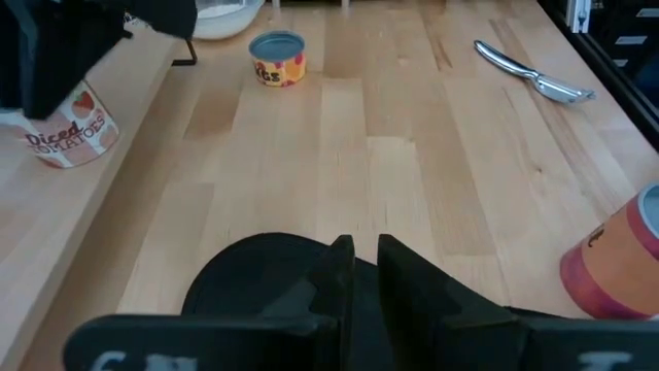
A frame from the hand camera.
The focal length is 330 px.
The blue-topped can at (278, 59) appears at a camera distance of 367 mm.
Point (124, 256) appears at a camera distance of 261 mm.
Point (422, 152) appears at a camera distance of 324 mm.
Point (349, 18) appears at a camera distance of 490 mm.
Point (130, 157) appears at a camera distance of 326 mm.
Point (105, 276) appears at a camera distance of 251 mm.
